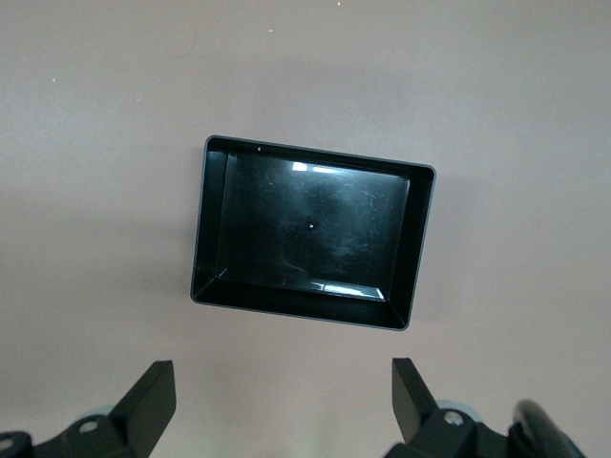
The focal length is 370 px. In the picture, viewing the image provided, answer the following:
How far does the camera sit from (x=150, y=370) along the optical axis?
13.9 centimetres

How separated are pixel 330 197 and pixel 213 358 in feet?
1.154

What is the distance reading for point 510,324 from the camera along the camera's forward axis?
0.635 metres

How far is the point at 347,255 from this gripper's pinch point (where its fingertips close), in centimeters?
46.8

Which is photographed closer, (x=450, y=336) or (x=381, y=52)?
(x=381, y=52)

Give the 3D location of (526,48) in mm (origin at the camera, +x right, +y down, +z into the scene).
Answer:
(343, -286, 574)

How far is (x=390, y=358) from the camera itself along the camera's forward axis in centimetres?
64.9

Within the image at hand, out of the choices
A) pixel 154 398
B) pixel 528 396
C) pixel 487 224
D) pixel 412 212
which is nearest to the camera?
pixel 154 398

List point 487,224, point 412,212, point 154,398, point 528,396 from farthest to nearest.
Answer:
point 528,396, point 487,224, point 412,212, point 154,398

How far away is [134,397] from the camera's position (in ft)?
0.390

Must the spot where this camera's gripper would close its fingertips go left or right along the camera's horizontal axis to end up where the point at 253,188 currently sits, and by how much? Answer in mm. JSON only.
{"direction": "left", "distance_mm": 79}

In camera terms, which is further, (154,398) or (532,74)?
(532,74)

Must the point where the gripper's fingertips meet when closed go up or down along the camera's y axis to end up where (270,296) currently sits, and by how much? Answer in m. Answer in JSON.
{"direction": "down", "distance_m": 0.046}

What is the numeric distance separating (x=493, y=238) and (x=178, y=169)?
538 mm

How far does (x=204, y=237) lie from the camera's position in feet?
1.820

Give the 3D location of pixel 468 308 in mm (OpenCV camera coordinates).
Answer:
(276, 135, 633)

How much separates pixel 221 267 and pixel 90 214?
24.2 centimetres

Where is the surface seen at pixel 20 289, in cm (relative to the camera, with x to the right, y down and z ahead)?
(-50.8, 10.5, 64.6)

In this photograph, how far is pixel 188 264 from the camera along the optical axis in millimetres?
635

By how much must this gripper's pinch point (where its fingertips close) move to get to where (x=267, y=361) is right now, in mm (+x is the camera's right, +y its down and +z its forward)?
(-60, 173, 491)

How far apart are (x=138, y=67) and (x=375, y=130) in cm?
39.5

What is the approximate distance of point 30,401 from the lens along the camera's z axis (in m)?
0.675

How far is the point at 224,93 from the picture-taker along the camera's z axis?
1.949 ft

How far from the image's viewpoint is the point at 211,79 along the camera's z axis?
59.1 cm

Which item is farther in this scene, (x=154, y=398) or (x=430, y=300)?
(x=430, y=300)

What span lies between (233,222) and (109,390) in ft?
1.283

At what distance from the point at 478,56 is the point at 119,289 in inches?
27.99
